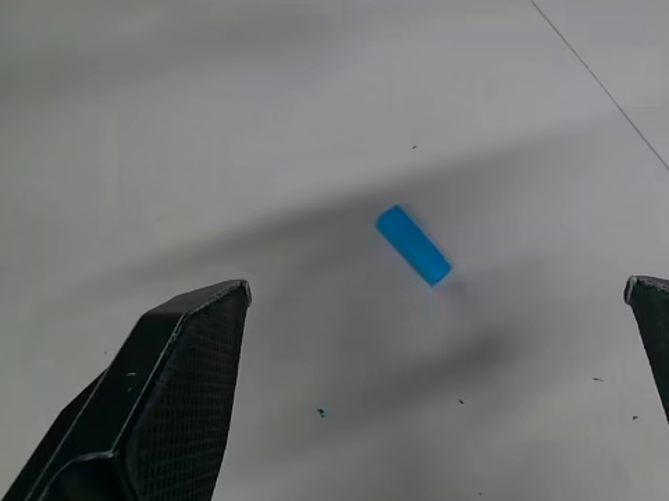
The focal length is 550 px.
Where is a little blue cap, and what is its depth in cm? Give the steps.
Position in the image: (395, 224)
Edges: (384, 212), (443, 277)
Apparent size = sqrt((443 - 384)^2 + (277 - 212)^2) = 88 px
Real size: about 3.6 cm
Distance = focal length * real size / apparent size = 550 * 3.6 / 88 = 22.5 cm
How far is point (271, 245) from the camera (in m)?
0.206
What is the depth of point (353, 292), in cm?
20.3
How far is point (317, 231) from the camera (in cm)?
21.4
